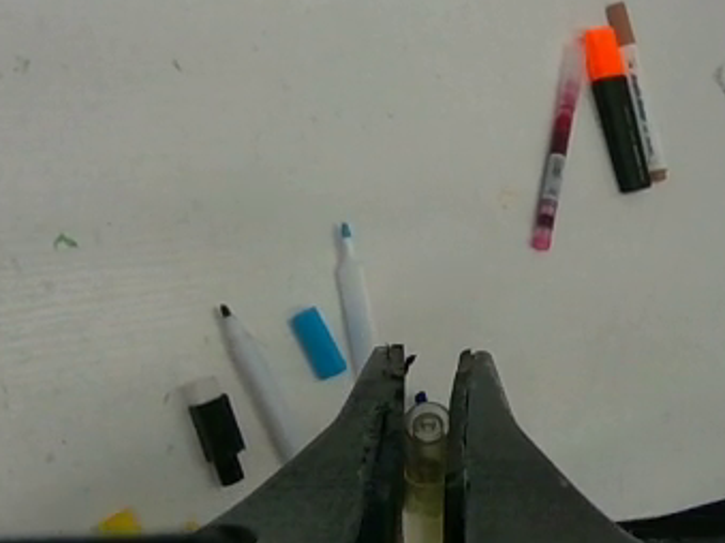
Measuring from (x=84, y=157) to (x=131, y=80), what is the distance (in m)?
0.039

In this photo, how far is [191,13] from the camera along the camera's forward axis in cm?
36.9

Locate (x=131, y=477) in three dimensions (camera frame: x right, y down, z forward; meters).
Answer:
(-0.082, 0.074, 0.321)

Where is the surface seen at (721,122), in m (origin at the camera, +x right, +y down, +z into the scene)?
(0.266, -0.110, 0.584)

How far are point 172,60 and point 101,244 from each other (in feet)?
0.279

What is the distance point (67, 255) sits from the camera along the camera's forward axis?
0.324 metres

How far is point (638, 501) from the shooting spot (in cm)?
45.8

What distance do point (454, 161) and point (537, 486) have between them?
35.8cm

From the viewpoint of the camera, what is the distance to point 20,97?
32.6 cm

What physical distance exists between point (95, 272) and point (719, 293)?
40.0cm

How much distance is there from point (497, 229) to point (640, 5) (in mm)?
236

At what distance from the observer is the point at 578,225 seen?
47.6 cm

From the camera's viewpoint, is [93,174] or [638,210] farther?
[638,210]

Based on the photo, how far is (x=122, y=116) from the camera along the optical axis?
0.345 m

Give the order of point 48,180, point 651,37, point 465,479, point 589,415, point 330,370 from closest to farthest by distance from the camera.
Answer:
point 465,479 → point 48,180 → point 330,370 → point 589,415 → point 651,37

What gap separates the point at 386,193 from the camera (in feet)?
1.332

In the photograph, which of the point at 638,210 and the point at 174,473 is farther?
the point at 638,210

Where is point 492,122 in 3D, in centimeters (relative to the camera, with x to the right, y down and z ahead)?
(7.2, -8.2, 45.4)

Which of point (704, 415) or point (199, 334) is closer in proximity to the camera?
point (199, 334)

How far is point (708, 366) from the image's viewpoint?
0.518 meters

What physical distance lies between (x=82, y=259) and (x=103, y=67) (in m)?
0.078

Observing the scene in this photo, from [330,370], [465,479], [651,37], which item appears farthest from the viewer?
[651,37]

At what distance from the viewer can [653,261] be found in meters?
0.507
